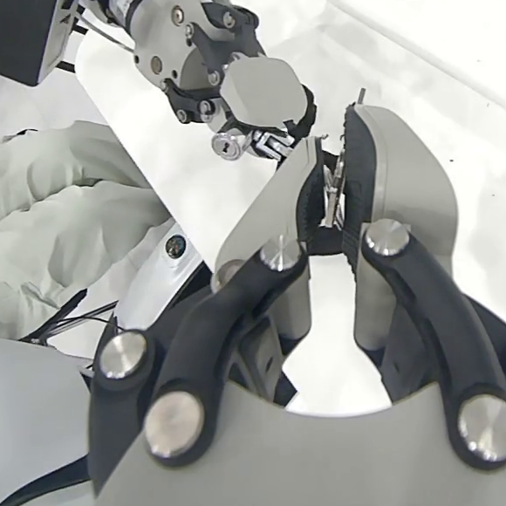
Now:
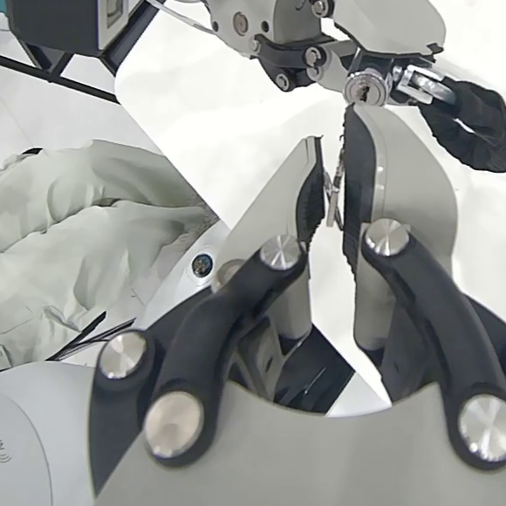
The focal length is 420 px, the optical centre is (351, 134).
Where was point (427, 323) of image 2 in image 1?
on the gripper
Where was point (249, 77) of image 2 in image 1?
hidden
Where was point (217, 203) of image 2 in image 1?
[158, 181]
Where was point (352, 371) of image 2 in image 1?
hidden
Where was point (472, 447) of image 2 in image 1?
on the gripper
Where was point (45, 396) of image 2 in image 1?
out of view
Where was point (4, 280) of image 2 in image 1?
out of view
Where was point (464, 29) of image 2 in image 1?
out of view
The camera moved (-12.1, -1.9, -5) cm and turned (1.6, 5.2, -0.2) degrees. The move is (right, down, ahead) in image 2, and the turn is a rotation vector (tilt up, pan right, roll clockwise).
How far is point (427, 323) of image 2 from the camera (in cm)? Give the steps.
Same point in image 1: it moves with the camera, so can't triangulate
Estimated depth ~ 7.1 cm
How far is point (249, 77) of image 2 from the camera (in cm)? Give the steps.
Same point in image 1: hidden, so can't triangulate
Estimated depth ~ 59.3 cm
